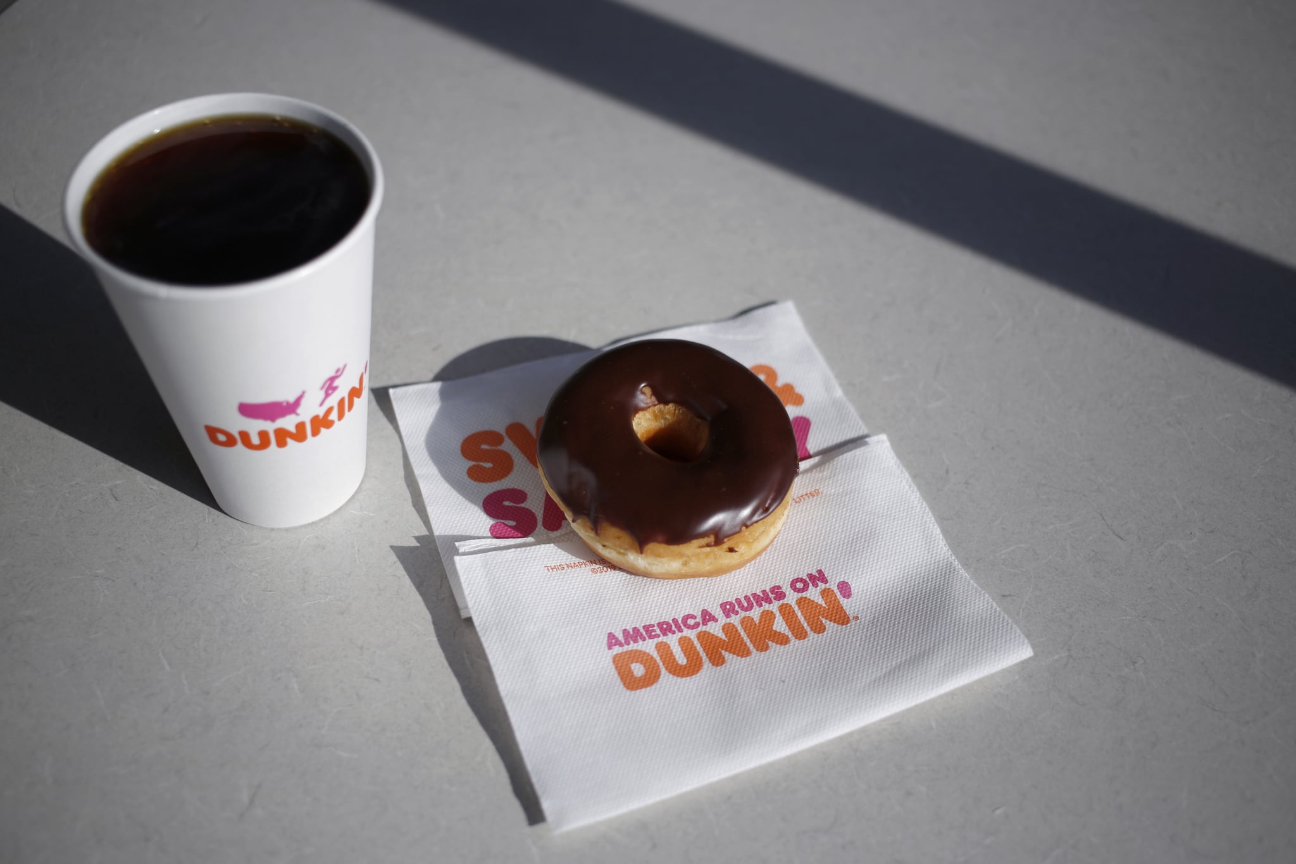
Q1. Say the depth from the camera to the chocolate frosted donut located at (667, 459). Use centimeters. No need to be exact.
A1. Approximately 43 cm.

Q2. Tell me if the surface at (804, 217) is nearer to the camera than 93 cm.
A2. yes

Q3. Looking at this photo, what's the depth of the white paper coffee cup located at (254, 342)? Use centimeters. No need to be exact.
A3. It's 36 cm away.

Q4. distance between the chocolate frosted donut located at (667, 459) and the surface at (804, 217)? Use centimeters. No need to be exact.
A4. Estimated: 17 cm.

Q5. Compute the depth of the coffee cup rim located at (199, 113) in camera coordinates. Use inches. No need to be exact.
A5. Around 15 in.

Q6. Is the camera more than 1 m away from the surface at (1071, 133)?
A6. no

